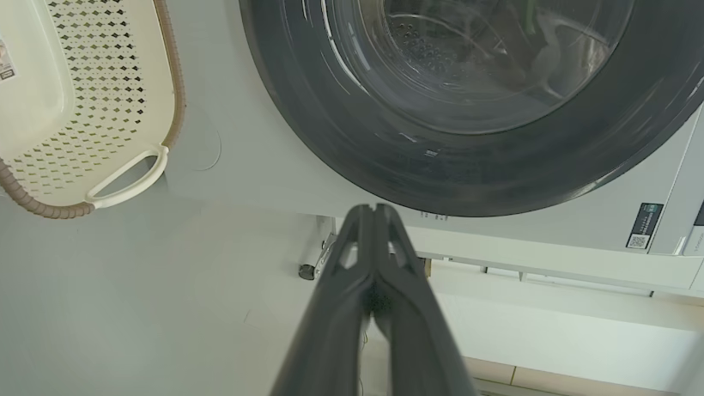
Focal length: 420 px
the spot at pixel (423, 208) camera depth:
498mm
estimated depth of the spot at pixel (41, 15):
428mm
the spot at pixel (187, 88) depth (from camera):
527mm
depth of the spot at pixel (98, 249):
622mm
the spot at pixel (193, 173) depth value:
597mm
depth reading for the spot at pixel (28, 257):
515mm
